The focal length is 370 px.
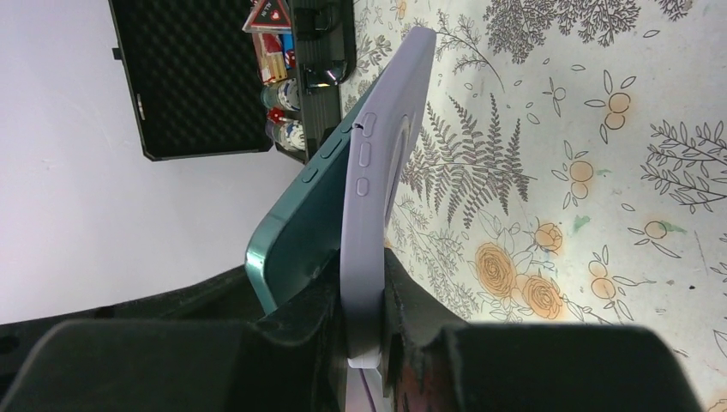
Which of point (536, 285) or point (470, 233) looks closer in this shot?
point (536, 285)

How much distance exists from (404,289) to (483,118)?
0.591 feet

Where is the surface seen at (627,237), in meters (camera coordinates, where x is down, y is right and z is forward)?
(0.013, 0.122, 0.172)

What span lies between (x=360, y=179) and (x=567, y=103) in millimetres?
136

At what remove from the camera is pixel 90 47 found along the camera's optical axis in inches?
22.45

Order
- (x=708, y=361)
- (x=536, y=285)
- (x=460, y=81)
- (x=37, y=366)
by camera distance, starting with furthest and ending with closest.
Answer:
1. (x=460, y=81)
2. (x=536, y=285)
3. (x=708, y=361)
4. (x=37, y=366)

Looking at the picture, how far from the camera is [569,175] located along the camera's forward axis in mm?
194

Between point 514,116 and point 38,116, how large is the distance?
701 mm

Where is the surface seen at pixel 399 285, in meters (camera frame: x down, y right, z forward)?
(0.020, 0.009, 0.101)

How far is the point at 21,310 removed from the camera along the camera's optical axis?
2.109ft

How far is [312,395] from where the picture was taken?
0.060m

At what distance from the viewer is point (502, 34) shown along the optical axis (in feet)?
0.714

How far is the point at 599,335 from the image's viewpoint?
0.033 metres

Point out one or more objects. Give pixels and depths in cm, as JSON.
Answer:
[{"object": "phone case", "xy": [377, 172], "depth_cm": 11.5}]

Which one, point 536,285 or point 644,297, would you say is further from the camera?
point 536,285

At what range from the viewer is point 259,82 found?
2.041 ft

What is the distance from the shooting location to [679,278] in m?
0.155

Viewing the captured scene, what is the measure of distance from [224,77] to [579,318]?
0.602 m
